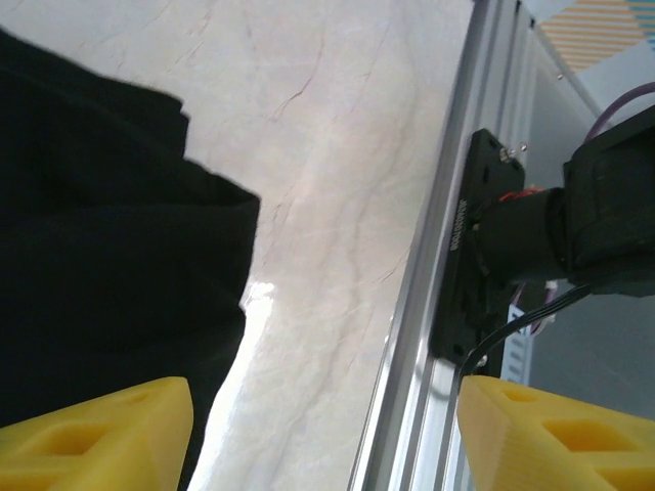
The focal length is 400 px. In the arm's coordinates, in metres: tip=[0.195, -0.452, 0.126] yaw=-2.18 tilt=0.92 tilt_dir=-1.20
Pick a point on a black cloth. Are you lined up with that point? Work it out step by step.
Black cloth: pixel (126, 242)
Where the gripper would land if it went straight down: (185, 379)
Error right in the image ≈ -0.032 m
Error up in the image ≈ 0.053 m
Image right, in the arm's axes = (cos(yaw), sin(yaw)) = (cos(-2.18), sin(-2.18)) = (-0.572, -0.820)
Image up, in the arm's axes = (-sin(yaw), cos(yaw)) = (0.820, -0.572)
Move = error right × image right + error up × image up = -0.032 × (-0.572, -0.820) + 0.053 × (0.820, -0.572) = (0.062, -0.004) m
Goal = tip + move = (0.195, -0.452) + (0.062, -0.004) = (0.257, -0.456) m
Distance to move = √(0.062² + (-0.004)²) = 0.062 m
Lined up (within 0.02 m)? 0.062 ≥ 0.02, so no
